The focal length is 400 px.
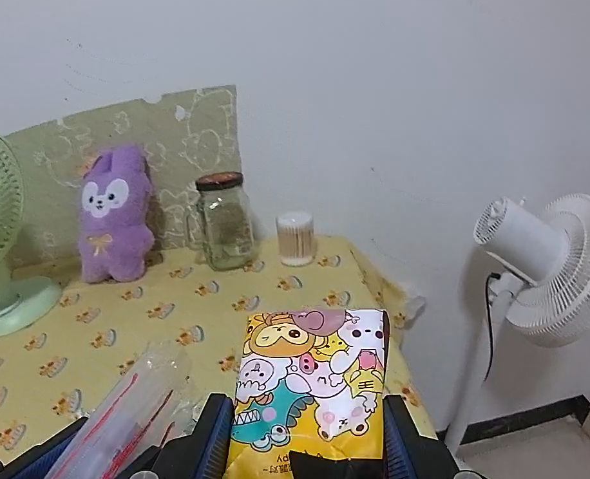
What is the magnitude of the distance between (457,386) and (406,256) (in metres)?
0.421

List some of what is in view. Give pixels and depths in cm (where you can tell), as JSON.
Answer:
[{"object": "white floor fan", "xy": [546, 267], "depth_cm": 57.0}, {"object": "clear pack", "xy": [121, 422]}, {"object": "yellow cartoon-print packet", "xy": [311, 396], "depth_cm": 10.9}]

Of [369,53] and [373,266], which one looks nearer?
[369,53]

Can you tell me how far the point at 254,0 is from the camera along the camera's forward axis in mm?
578

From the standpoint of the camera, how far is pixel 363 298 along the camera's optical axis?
1.656 feet

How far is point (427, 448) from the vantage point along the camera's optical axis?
8.3 cm

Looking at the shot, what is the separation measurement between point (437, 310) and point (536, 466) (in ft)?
2.257

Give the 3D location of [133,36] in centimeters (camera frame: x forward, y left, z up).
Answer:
(57.5, 27.1, 35.7)

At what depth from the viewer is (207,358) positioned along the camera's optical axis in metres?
0.409

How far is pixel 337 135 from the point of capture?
2.209 ft

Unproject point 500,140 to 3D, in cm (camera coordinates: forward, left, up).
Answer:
(69.0, -39.5, 20.9)

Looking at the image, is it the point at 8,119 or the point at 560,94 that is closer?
the point at 8,119

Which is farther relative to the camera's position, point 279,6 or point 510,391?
point 510,391

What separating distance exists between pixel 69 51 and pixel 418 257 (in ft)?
2.526

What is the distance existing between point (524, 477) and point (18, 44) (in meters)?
1.646

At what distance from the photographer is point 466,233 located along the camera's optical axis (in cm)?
75.8

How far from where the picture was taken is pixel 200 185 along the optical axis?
0.574 metres

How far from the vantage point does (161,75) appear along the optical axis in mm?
609
